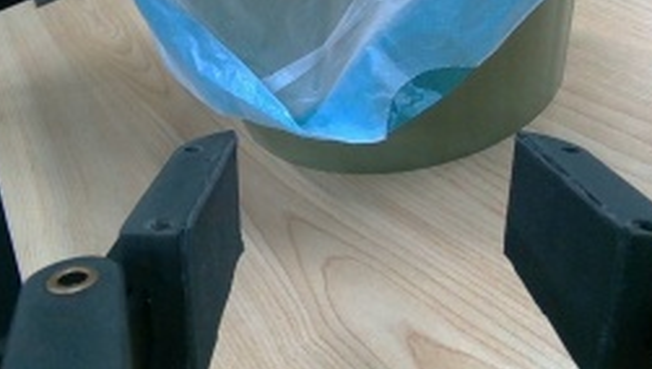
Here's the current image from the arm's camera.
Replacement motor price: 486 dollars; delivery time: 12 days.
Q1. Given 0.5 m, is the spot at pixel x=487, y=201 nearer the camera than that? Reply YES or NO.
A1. YES

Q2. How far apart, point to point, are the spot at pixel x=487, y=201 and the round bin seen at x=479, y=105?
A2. 0.037 m

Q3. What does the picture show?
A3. It shows two dark gripper jaws in front of a round container with a plastic liner draped over its rim, on a wood-grain surface.

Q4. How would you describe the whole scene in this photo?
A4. A round, olive-coloured container lined with a blue translucent plastic bag stands on a surface with a light wood grain. Two dark gripper fingers reach in from the left and right in the foreground, with empty surface between them.

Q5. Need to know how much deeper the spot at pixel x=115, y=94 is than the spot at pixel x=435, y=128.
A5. 0.120 m

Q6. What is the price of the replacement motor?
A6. 486 dollars

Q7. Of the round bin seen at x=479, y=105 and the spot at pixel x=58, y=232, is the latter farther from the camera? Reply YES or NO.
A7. YES

